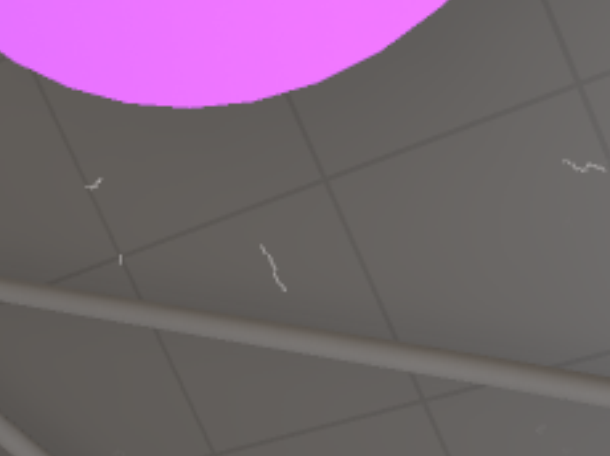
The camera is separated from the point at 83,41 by 11.5cm.
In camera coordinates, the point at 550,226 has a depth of 15.8cm.
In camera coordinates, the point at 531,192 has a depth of 15.7cm.
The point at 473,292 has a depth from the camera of 16.5cm.
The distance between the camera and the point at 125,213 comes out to 17.7cm.
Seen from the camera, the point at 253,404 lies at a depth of 18.5cm.
